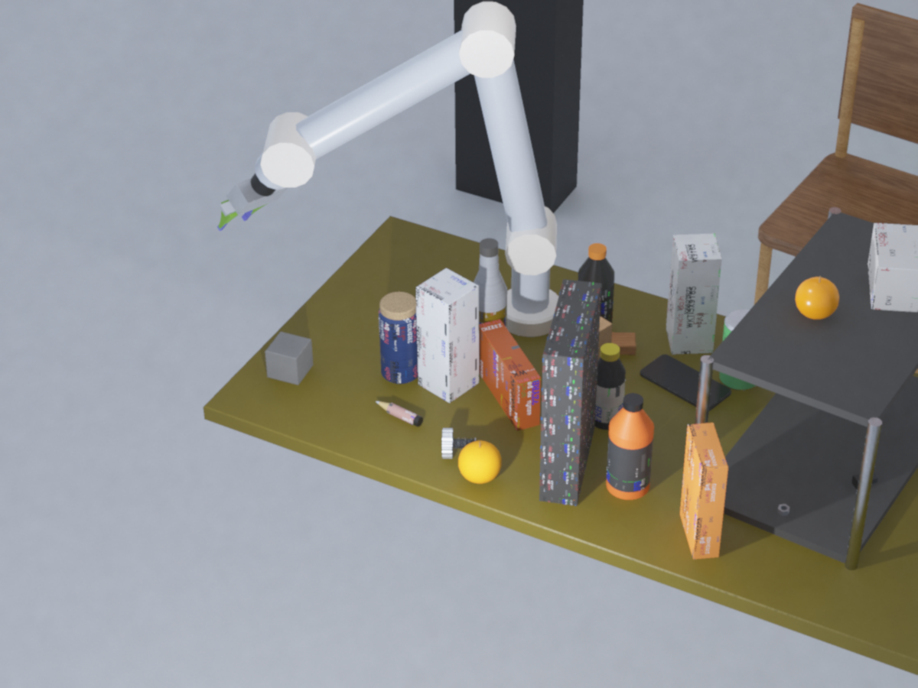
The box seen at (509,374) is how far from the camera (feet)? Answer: About 9.9 feet from the camera.
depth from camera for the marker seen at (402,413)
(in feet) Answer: About 10.1 feet from the camera.
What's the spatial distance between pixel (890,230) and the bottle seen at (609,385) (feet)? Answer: Roughly 1.6 feet.
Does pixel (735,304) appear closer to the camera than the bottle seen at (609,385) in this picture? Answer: no
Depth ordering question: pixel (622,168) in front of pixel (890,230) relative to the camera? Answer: no
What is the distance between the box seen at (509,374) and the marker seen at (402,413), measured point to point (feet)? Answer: About 0.6 feet, straight-line.
